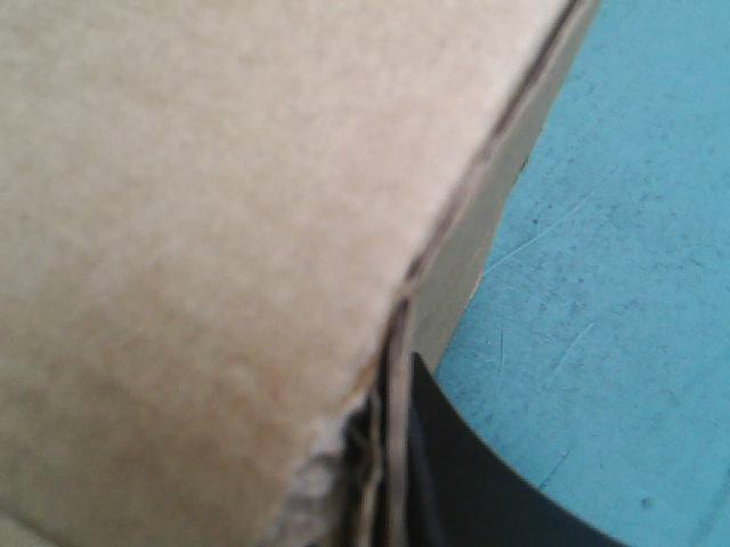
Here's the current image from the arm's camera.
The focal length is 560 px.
Could you check if the spot at (510, 195) is closer to the camera than 53 cm? Return a boolean.
=> true
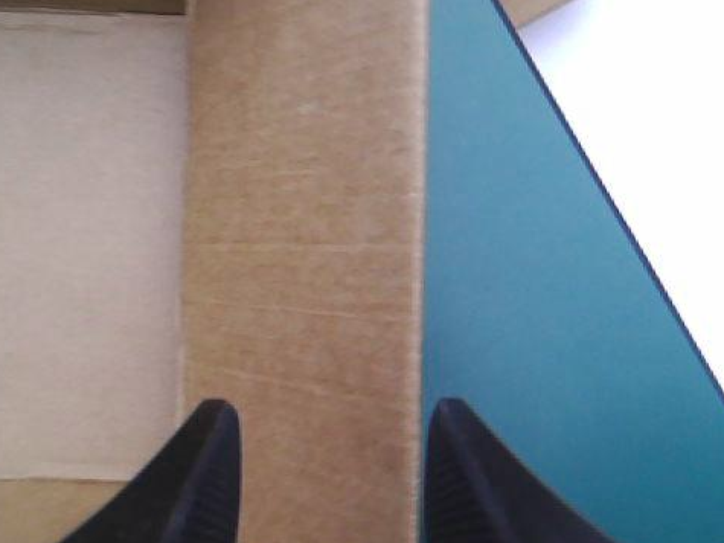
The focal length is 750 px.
Could you check if the spot at (685, 48) is closer to the camera than 70 cm? Return a boolean.
=> true
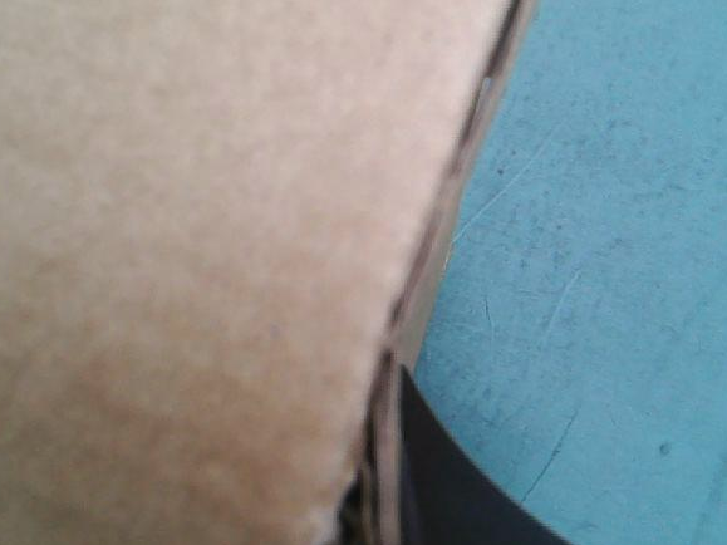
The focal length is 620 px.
Could you check if the spot at (659, 307) is closer to the camera than 41 cm? Return a boolean.
=> true
